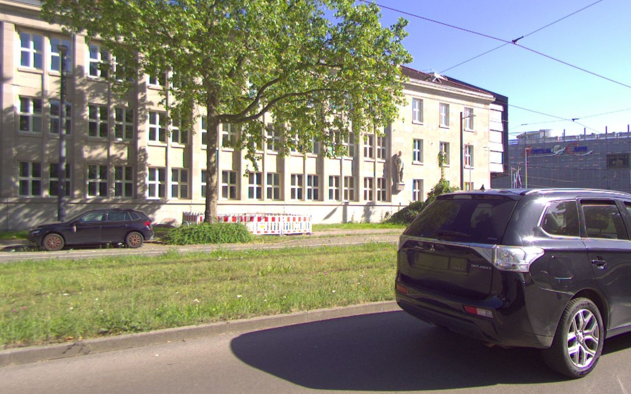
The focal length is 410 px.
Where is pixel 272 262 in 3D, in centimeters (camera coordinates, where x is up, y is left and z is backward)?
(-136, 92, -895)

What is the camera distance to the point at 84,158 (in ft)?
82.8

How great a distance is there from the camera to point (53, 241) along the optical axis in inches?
608

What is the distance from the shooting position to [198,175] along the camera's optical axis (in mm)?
28307

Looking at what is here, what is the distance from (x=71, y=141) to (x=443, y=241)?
2670 centimetres

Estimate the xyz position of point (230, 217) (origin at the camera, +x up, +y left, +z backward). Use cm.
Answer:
(-97, 413, -2046)

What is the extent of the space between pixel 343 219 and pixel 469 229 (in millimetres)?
27593

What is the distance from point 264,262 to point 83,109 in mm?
21526

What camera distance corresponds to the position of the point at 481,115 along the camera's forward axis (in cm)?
4080

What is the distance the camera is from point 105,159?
25.8 m

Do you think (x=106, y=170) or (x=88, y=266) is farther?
(x=106, y=170)

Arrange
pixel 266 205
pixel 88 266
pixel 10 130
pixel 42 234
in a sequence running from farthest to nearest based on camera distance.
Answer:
pixel 266 205 > pixel 10 130 > pixel 42 234 > pixel 88 266

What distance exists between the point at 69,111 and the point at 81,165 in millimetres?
3113

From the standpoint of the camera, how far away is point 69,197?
80.7 ft

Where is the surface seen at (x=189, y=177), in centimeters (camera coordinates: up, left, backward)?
(124, 832, -2789)

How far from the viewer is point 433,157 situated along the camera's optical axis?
37.7 m

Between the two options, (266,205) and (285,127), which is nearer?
(285,127)

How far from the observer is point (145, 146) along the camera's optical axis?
26.8 meters

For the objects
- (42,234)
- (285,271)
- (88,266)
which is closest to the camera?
(285,271)

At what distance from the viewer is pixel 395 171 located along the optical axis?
35.4 metres

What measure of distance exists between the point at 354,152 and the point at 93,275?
91.4 feet

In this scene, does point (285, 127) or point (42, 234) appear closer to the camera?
point (42, 234)

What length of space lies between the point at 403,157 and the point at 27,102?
2693 centimetres
